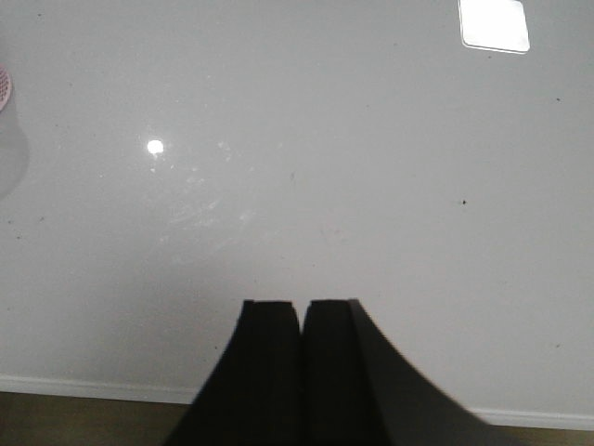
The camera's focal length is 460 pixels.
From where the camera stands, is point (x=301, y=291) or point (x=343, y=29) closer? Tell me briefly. Point (x=301, y=291) is in front.
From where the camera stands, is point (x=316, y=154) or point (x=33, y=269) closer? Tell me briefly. Point (x=33, y=269) is in front.
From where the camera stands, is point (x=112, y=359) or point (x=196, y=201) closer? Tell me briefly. Point (x=112, y=359) is in front.
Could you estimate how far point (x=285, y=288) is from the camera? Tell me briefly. 35.3 centimetres or so.
